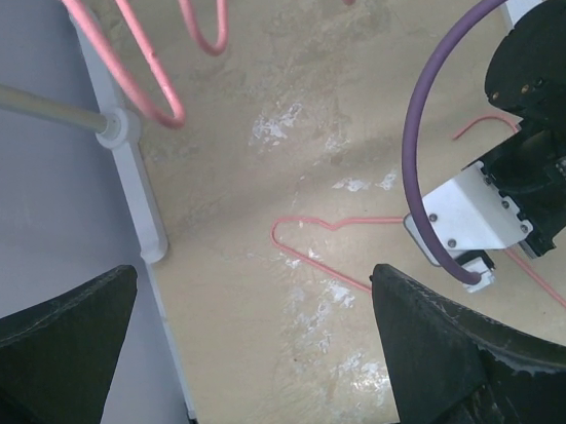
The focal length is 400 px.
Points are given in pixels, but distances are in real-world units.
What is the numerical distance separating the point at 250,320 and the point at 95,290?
0.392m

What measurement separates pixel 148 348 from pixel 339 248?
281 millimetres

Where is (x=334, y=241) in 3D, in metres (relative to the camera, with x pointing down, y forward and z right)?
(0.034, 0.457, 0.058)

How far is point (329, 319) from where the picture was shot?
1.505ft

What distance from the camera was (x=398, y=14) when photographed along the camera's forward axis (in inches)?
17.11

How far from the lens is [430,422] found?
3.79 inches

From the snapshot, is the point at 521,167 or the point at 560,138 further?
the point at 521,167

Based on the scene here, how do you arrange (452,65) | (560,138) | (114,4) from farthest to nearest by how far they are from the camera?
1. (114,4)
2. (452,65)
3. (560,138)

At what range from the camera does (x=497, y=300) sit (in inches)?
15.94

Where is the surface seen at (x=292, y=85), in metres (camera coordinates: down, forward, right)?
(-0.150, 0.472, 0.011)

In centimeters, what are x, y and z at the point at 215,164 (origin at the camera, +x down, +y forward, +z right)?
(-6.0, 50.4, -8.6)

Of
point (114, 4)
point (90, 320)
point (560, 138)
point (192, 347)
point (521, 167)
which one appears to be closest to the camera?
point (90, 320)

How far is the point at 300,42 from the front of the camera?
46.9cm

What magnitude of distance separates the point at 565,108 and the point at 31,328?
0.789 feet

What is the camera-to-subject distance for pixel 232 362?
1.628 ft

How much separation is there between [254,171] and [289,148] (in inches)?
2.04

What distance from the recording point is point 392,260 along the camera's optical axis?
0.437m

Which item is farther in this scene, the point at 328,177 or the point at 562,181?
the point at 328,177

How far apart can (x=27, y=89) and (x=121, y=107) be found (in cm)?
11.3

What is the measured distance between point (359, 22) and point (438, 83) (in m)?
0.114

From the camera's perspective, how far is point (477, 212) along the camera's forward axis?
249 millimetres

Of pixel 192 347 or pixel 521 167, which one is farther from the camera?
pixel 192 347

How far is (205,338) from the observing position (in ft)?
1.666
